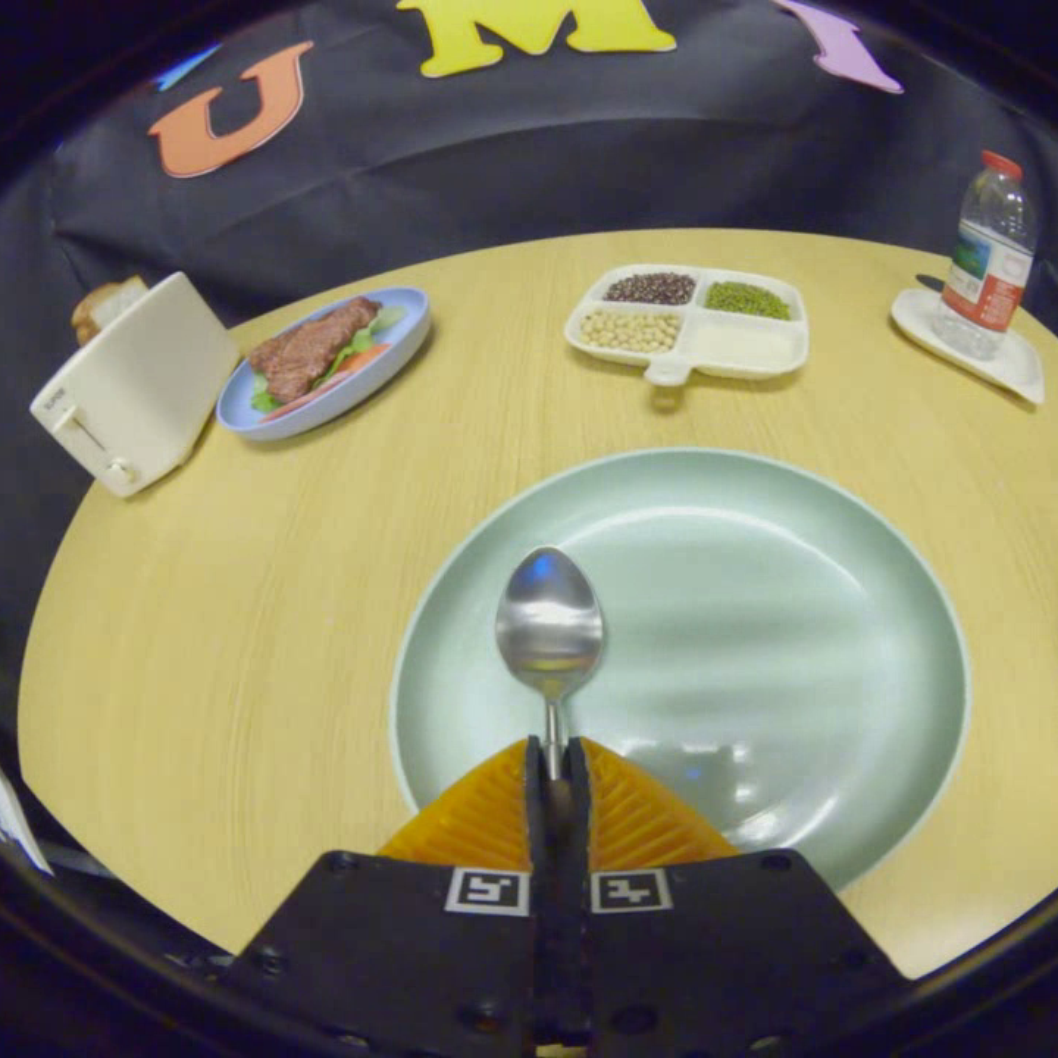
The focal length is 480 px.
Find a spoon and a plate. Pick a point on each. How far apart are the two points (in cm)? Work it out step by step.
Spoon: pixel (547, 626), depth ≈ 16.7 cm
Plate: pixel (775, 688), depth ≈ 15.2 cm
Gap across the image ≈ 8.6 cm
Depth gap = 16.7 − 15.2 = 1.5 cm
Straight-line distance = √(gap across the image² + depth gap²) = √(8.6² + 1.5²) = 8.7 cm
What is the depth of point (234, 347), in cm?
36.7
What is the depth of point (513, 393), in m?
0.283
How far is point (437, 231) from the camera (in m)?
0.533
